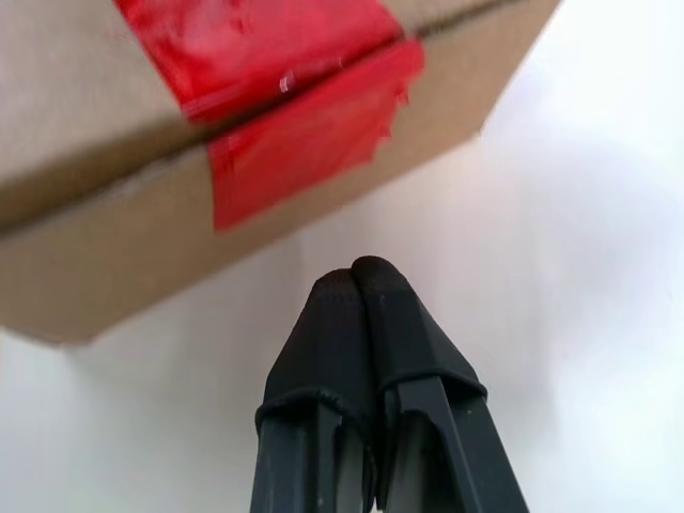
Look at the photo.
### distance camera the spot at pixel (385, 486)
6.3 centimeters

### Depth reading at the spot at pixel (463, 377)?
6.1 centimeters

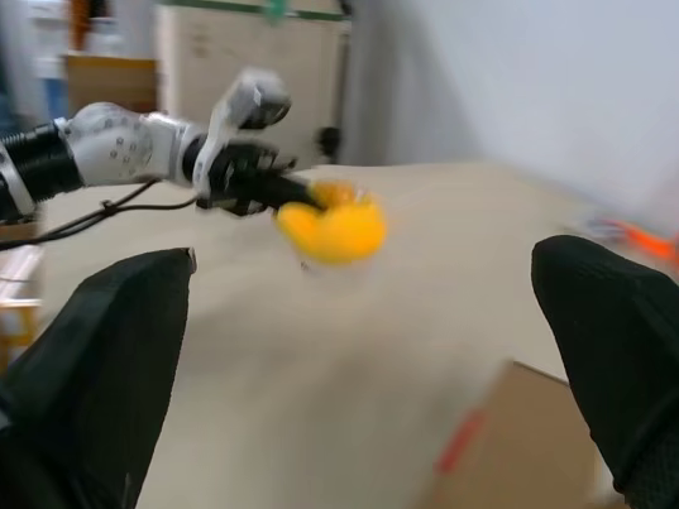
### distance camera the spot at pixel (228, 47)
99.4 centimeters

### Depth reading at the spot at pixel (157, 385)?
8.2 centimeters

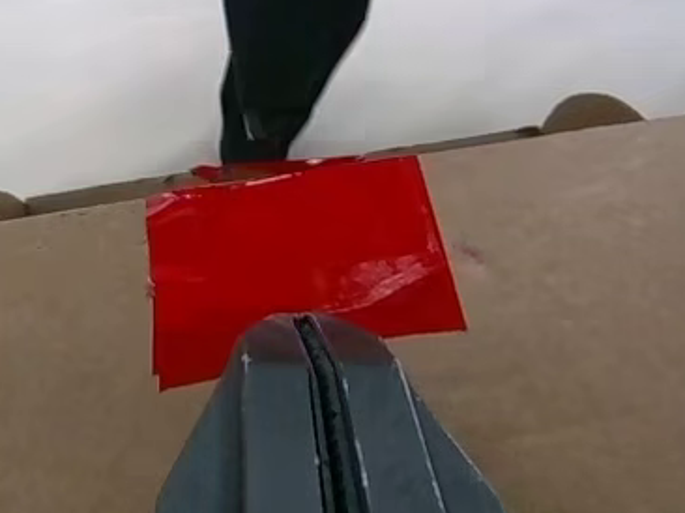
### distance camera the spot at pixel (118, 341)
11.3 centimeters

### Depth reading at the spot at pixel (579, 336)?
11.3 centimeters

